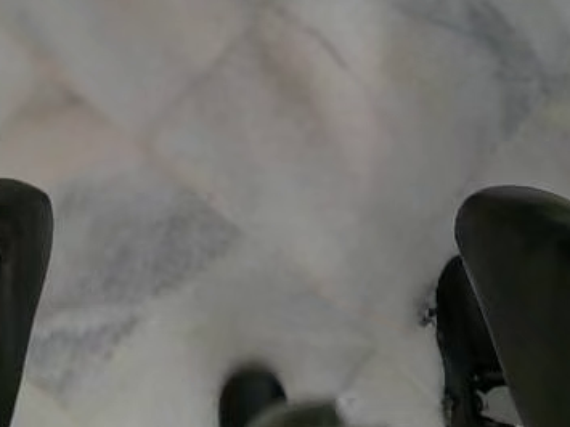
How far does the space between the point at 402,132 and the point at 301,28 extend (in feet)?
0.47

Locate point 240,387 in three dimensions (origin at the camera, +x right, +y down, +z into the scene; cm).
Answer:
(-4.3, 16.1, 61.8)

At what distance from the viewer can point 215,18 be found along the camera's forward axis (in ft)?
2.02

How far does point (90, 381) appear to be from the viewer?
61.7cm

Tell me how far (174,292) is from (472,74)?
0.36 metres

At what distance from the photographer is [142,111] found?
23.98 inches

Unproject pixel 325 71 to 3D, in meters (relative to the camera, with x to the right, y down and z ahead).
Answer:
(0.039, -0.140, 0.635)

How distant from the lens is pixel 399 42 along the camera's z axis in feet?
2.11

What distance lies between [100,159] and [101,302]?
0.14m

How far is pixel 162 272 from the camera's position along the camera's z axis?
2.036 feet

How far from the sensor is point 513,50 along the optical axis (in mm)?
660

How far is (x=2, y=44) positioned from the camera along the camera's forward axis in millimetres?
584

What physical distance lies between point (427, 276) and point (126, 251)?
11.59 inches

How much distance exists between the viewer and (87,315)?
61.3cm

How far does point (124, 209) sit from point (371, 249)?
243 millimetres

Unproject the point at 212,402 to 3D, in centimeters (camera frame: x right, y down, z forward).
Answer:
(-7.0, 18.0, 63.4)

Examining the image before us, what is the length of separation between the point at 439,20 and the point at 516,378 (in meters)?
0.61

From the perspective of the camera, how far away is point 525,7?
2.166ft
